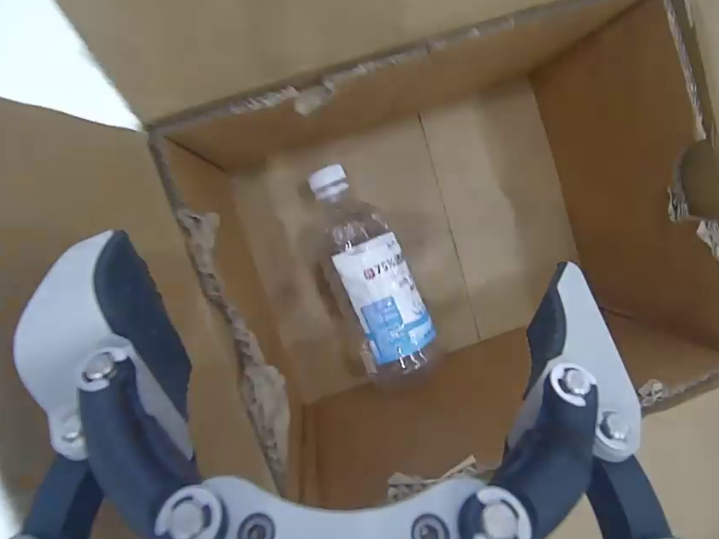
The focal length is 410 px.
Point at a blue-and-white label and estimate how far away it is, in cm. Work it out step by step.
Position in the image: (375, 275)
Edge pixels: (362, 245), (409, 354)
Apparent span = sqrt((409 - 362)^2 + (354 - 245)^2) = 119 px
Actual span ≈ 9.1 cm
Depth = focal length * actual span / apparent span = 410 * 9.1 / 119 = 31.4 cm
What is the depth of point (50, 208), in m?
0.126
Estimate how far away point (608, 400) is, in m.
0.087
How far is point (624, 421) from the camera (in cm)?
8.2
